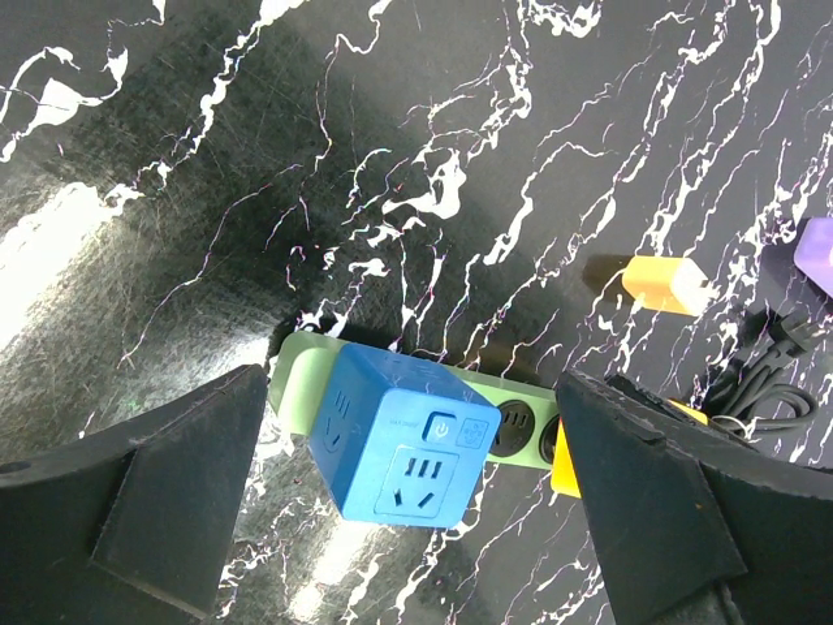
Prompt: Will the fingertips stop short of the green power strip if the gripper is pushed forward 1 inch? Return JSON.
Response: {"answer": true}

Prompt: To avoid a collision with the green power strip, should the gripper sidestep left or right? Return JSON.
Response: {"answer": "right"}

